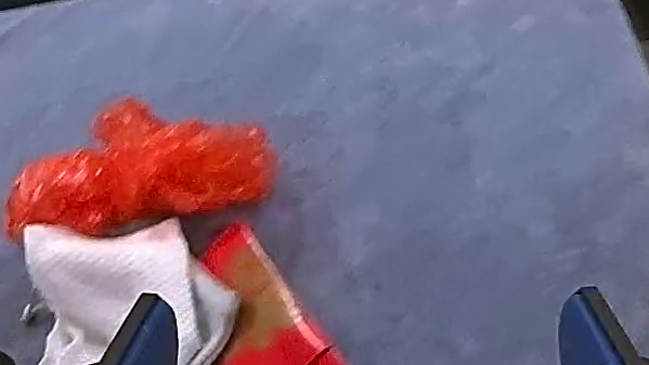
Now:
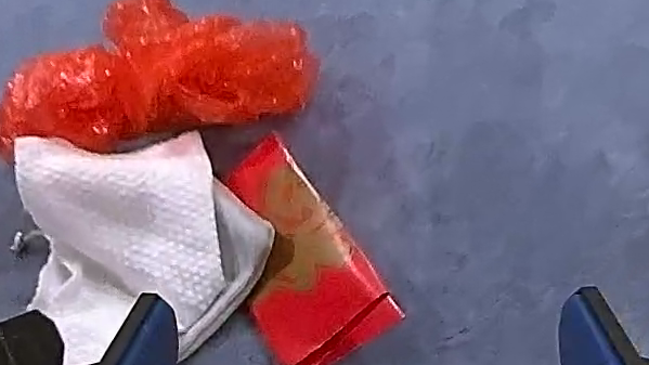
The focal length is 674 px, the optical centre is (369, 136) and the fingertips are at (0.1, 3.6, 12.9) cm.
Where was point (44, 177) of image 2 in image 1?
[49, 258]
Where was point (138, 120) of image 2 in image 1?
[125, 210]
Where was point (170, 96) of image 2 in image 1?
[151, 190]
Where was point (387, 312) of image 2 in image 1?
[332, 362]
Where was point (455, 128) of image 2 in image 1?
[394, 208]
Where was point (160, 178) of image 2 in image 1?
[145, 258]
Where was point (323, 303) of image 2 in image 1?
[280, 357]
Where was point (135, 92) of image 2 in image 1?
[122, 187]
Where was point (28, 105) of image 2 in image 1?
[33, 199]
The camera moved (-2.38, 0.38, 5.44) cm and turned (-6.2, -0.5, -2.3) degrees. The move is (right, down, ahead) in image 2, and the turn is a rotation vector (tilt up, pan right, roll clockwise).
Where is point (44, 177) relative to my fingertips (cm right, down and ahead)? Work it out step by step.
Match in image 1: (49, 258)
Lens distortion: too large to triangulate
Depth by eye ≈ 24.3 cm
Right of the camera ≈ -12.8 cm
Down from the camera ≈ 1.6 cm
From the fingertips = (right, down, depth) − fingertips = (-12.8, 1.6, 24.3) − (0.1, 3.6, 12.9) = (-12.9, -2.0, 11.4) cm
Between the fingers? no
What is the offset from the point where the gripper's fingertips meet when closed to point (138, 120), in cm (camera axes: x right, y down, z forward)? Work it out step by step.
Match in image 1: (125, 210)
Lens distortion: small
Without the rotation = (125, 210) rotated by (6.2, 0.5, 2.3) degrees = (132, 127)
Disparity in y = 127 − 120 = 7 px, too small to triangulate
Depth by eye ≈ 28.0 cm
Right of the camera ≈ -10.0 cm
Down from the camera ≈ -0.7 cm
From the fingertips = (right, down, depth) − fingertips = (-10.0, -0.7, 28.0) − (0.1, 3.6, 12.9) = (-10.1, -4.3, 15.1) cm
Between the fingers? no
